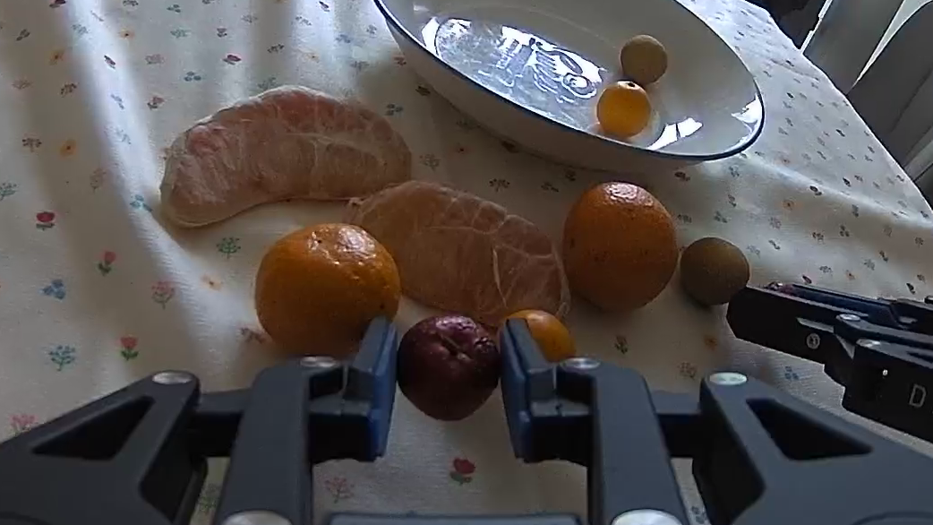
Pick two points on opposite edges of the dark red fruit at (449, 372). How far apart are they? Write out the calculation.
Real size: about 2.2 cm
Edges: (449, 314), (449, 421)
Size in the image = 421 - 314 = 107 px
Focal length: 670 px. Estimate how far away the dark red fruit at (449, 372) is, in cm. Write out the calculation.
Depth = focal length * real size / size in the image = 670 * 2.2 / 107 = 13.8 cm
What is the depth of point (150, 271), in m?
0.180
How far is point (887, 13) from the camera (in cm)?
111.4
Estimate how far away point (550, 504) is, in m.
0.165
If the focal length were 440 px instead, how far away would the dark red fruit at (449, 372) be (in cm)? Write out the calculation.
Depth = focal length * real size / size in the image = 440 * 2.2 / 107 = 9.0 cm
